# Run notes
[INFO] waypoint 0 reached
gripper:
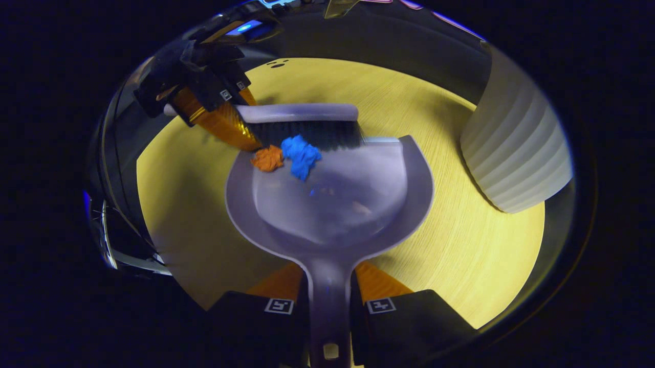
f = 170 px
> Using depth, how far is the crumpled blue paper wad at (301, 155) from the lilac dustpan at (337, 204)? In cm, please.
~7.4 cm
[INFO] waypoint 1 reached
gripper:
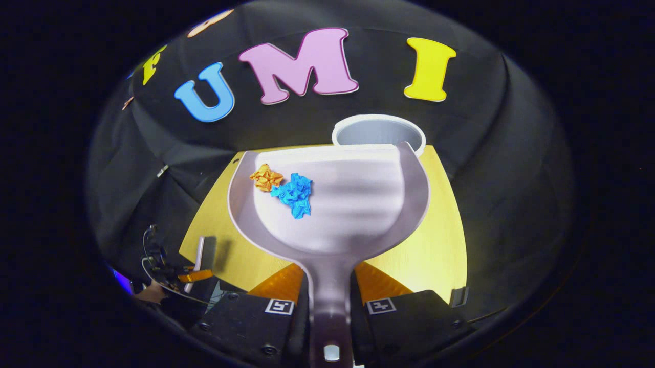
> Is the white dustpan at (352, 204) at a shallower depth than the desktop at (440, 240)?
yes
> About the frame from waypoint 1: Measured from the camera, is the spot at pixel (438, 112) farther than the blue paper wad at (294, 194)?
yes
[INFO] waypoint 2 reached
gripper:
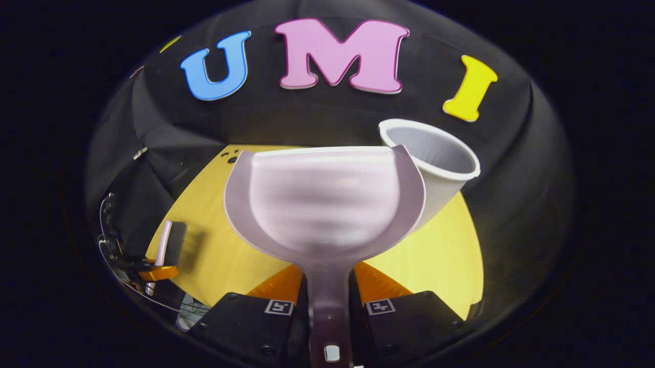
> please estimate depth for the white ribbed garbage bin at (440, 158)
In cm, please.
~35.8 cm
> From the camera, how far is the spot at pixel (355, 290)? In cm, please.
~8.4 cm
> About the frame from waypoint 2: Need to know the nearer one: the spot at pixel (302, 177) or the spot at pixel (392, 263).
the spot at pixel (302, 177)
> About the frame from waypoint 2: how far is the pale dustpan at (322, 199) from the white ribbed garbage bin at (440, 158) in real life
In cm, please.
~36.9 cm
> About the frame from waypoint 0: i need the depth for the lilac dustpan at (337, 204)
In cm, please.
~17.3 cm
